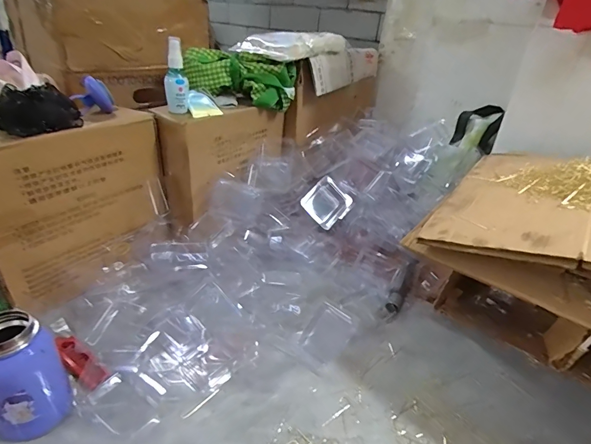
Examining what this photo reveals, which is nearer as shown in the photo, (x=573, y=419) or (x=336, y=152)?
(x=573, y=419)

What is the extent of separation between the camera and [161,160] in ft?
2.193

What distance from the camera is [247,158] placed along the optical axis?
774mm

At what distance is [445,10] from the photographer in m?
0.872

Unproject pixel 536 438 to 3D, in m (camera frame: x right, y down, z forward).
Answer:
(0.305, 0.274, 0.464)

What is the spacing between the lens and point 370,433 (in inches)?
17.98

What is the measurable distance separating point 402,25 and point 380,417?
90.3 centimetres

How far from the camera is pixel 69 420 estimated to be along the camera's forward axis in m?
0.437

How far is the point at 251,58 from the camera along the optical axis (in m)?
0.745

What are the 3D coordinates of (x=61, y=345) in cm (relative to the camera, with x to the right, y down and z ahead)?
(-33.6, 17.8, 52.8)

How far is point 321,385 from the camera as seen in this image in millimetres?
510

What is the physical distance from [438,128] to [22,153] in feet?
2.691

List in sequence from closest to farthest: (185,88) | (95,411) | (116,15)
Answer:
1. (95,411)
2. (185,88)
3. (116,15)

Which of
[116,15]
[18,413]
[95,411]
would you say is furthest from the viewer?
[116,15]

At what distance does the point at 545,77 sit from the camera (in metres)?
0.698

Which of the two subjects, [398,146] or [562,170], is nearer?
[562,170]

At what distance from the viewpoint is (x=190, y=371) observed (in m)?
0.506

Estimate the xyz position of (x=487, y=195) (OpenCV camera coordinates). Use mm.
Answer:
(287, -40, 549)

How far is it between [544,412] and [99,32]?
971mm

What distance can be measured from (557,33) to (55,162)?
867 millimetres

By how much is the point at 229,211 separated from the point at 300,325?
25.3 cm

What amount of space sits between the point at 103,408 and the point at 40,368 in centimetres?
9.1
